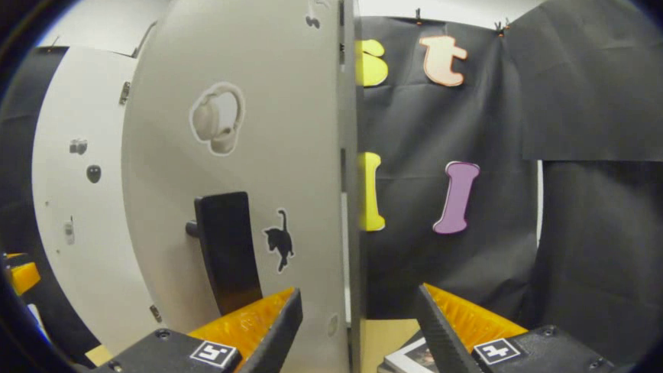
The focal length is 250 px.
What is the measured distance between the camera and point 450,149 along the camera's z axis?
2.627 feet

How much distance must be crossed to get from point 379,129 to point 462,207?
0.45 metres

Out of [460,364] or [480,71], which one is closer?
[460,364]

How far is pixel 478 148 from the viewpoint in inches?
30.55

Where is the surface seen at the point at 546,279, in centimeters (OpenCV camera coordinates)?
(73.6, 36.0, 53.7)

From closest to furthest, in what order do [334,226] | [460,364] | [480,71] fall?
[460,364] → [334,226] → [480,71]

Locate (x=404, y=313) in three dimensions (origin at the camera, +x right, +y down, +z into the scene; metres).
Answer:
(0.301, 0.614, 0.879)

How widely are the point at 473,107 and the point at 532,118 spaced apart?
24.0 centimetres

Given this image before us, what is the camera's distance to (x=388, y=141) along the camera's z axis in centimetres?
84.3

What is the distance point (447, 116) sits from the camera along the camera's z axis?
79.1 centimetres

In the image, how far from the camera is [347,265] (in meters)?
0.33

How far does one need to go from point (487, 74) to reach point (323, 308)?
40.63 inches

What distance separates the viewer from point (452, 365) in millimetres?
65

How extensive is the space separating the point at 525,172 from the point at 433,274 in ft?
1.94

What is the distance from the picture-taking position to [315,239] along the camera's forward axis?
26.5cm

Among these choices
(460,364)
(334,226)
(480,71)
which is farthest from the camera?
(480,71)

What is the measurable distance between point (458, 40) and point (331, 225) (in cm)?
100.2

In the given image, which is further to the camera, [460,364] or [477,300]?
[477,300]

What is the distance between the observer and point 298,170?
9.26 inches

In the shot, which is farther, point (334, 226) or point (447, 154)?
point (447, 154)

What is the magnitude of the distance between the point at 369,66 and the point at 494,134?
562mm

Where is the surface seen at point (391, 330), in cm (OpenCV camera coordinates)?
(21.1, 60.3, 74.0)

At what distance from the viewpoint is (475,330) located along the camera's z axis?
7.9 cm
